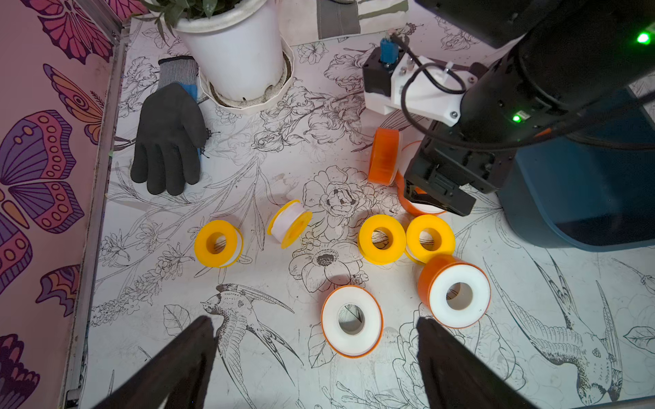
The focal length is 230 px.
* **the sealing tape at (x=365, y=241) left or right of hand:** right
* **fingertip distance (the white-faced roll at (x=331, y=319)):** 193 millimeters
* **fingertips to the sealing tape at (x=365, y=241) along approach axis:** 177 millimeters
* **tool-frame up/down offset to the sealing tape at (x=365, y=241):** 87 millimeters down
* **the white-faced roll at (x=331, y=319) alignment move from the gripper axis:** 17 millimeters right, 151 millimeters down
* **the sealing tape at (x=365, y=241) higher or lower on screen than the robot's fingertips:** higher
